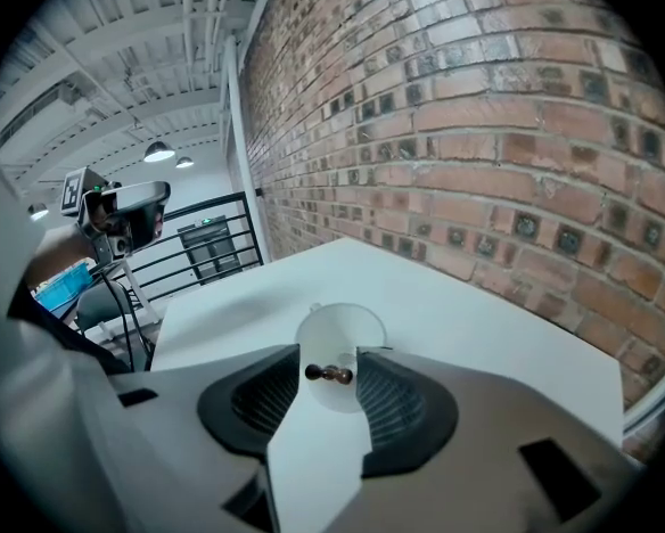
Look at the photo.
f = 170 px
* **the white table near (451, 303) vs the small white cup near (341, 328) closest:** The small white cup
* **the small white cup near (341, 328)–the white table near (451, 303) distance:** 240mm
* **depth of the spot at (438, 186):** 306mm
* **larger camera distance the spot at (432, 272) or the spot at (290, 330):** The spot at (432, 272)
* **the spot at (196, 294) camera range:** 383mm
